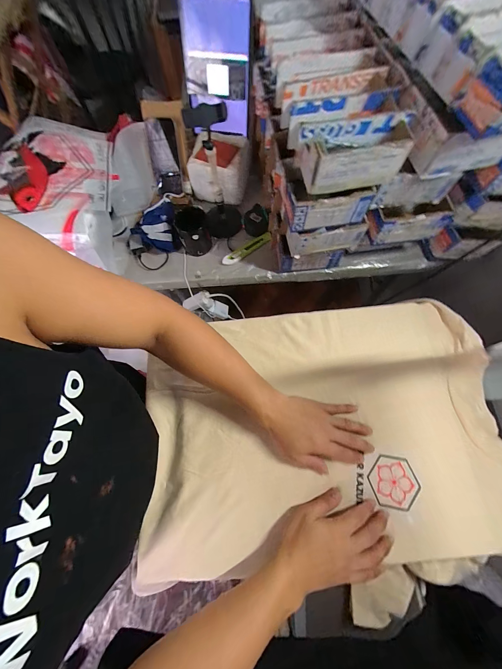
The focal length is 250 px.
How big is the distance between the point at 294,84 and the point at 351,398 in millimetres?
570

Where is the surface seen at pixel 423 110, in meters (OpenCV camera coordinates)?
(0.287, -0.374, 0.422)

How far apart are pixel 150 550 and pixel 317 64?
868mm

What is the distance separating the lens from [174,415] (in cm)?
45.7

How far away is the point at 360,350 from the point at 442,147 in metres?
0.358

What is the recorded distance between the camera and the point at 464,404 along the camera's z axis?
1.424ft

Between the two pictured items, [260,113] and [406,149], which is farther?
[260,113]

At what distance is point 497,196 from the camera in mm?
525

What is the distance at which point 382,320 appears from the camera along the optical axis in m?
0.487

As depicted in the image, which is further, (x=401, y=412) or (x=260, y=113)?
(x=260, y=113)

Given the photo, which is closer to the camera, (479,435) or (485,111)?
(485,111)

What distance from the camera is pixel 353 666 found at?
1.199ft

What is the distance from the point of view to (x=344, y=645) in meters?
0.395

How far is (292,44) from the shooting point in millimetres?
492

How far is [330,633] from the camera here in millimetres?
414

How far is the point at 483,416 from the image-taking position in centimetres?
43.3

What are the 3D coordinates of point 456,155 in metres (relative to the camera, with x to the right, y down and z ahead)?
(0.344, -0.300, 0.424)

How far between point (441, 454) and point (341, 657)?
1.108 feet

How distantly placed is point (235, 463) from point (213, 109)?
0.617m

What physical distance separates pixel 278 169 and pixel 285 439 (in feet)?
1.685

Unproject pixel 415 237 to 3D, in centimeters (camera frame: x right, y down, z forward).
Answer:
(38.3, -22.5, 58.9)
